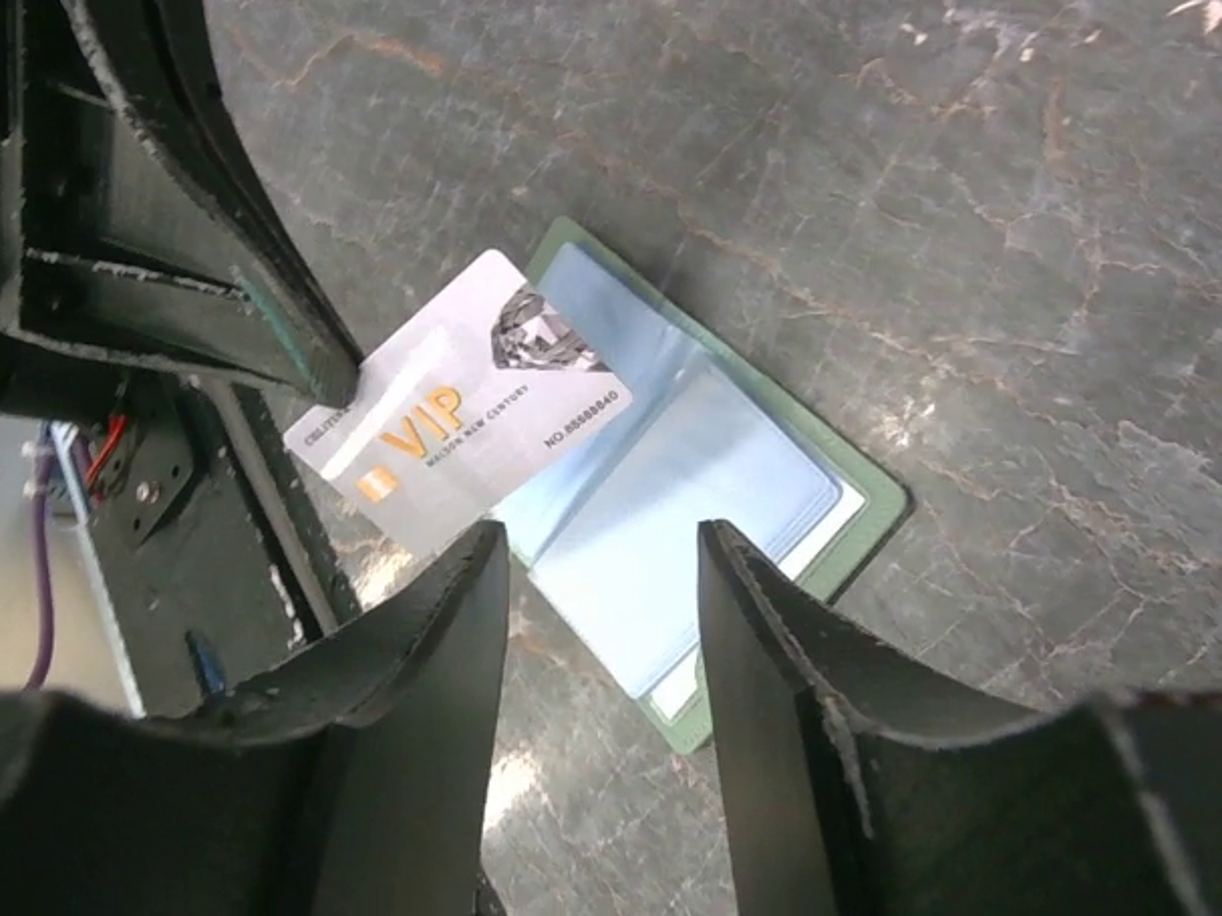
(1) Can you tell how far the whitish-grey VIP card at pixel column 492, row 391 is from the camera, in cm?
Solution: That's 22.4 cm.
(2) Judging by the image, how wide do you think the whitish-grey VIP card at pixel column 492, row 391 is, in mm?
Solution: 52 mm, roughly.
